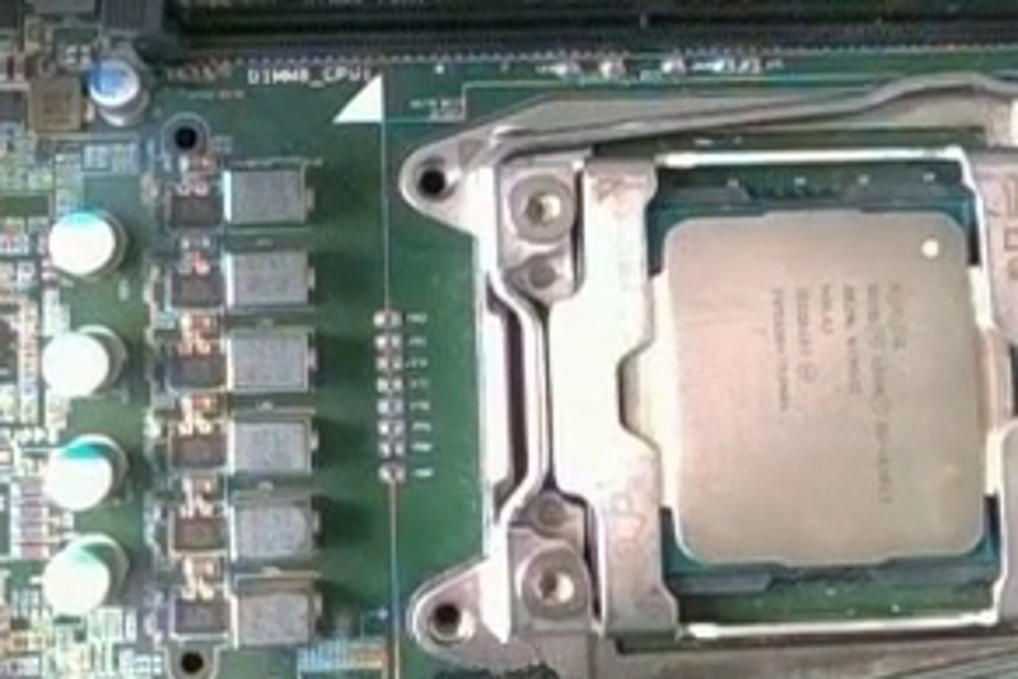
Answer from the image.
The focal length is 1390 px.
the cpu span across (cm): 4
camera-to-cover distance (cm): 17
